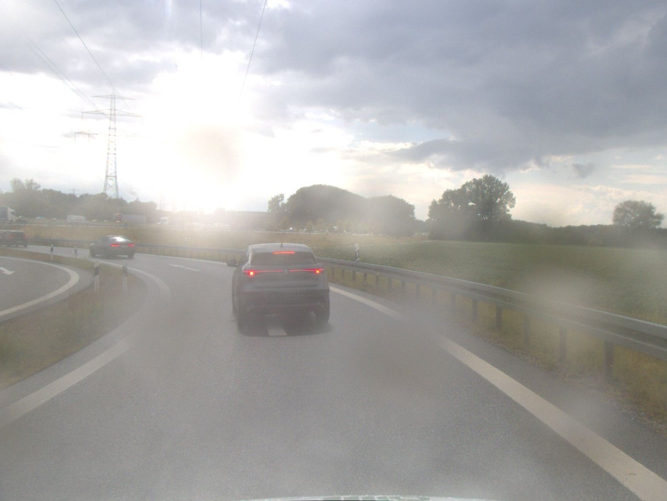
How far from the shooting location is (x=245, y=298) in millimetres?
11682

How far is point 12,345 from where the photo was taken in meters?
9.59

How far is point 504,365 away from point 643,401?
191 cm

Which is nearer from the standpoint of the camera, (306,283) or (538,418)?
(538,418)

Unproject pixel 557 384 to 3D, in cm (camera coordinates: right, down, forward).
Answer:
(237, 135, 710)

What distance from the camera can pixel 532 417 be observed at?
630 centimetres

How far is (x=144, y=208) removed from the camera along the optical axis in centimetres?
2035

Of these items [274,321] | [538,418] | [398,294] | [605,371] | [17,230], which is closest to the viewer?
[538,418]

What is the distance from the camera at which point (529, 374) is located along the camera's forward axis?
25.2ft

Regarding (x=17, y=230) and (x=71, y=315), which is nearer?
(x=71, y=315)

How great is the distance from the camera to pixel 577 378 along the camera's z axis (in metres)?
7.56

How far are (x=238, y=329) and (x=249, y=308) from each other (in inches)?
15.5

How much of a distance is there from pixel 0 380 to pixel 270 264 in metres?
4.85

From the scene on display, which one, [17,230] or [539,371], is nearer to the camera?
[539,371]

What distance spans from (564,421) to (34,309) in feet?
42.0

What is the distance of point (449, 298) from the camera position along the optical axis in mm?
17416

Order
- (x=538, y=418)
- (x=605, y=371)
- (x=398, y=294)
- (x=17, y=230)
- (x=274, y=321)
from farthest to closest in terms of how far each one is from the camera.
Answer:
(x=17, y=230) → (x=398, y=294) → (x=274, y=321) → (x=605, y=371) → (x=538, y=418)

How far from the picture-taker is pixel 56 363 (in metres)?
9.53

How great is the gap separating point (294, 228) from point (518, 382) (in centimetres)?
545

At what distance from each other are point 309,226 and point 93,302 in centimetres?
797

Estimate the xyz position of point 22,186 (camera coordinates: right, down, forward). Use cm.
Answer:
(-2544, -499, 5532)

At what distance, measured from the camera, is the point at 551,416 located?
594 cm

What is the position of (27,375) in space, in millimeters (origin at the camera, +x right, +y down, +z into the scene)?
(-3887, 1513, 8606)
